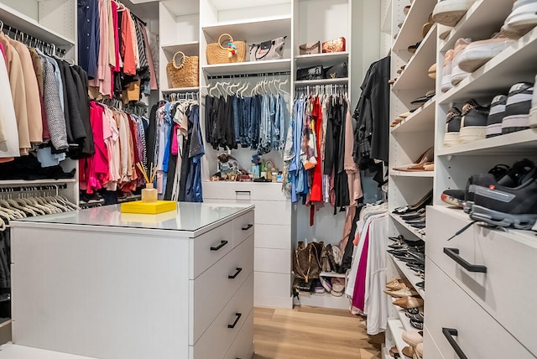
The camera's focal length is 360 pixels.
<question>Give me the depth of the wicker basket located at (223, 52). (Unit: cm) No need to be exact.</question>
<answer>about 320 centimetres</answer>
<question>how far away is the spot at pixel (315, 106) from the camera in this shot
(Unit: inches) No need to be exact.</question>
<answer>about 117 inches</answer>
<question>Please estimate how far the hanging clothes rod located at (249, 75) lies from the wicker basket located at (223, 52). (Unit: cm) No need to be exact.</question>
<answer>about 38 centimetres</answer>
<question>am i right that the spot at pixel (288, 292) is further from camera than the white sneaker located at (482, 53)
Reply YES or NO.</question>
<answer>YES</answer>
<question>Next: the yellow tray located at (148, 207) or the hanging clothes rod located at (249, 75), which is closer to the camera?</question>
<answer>the yellow tray</answer>
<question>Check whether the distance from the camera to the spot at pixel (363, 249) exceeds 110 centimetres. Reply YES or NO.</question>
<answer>YES</answer>
